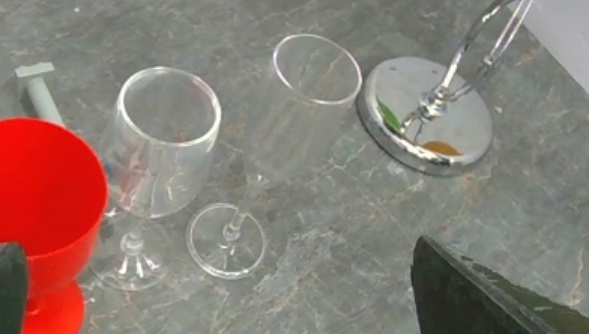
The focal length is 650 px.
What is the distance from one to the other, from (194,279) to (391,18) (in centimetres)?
42.6

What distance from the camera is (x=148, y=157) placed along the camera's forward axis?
355 millimetres

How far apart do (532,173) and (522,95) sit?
0.114 meters

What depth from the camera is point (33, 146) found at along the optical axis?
1.150 feet

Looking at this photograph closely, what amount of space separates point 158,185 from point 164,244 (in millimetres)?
141

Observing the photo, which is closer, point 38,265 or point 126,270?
point 38,265

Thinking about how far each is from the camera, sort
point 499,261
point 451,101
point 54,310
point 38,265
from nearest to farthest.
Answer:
1. point 38,265
2. point 54,310
3. point 499,261
4. point 451,101

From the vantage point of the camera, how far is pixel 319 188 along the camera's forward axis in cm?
59.7

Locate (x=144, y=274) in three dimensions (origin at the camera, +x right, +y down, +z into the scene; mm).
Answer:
(-116, 83, 491)

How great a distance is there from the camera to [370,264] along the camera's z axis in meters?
0.568

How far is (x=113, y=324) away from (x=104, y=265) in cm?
4.7

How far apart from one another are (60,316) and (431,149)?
381 mm

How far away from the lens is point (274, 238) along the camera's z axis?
21.64 inches

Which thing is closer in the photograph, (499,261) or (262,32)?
(499,261)

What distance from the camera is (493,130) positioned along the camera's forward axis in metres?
0.723

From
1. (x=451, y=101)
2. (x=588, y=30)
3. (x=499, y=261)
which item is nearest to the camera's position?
(x=499, y=261)

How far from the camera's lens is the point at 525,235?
64.9 cm

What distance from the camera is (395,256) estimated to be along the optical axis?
58.2cm

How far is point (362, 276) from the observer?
0.558 meters

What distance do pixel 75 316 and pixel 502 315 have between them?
1.326 feet

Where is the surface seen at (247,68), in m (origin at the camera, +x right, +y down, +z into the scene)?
(-0.049, -0.099, 0.655)

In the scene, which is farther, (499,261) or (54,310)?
(499,261)

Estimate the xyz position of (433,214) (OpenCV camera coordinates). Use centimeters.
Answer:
(12.9, 4.5, 62.4)
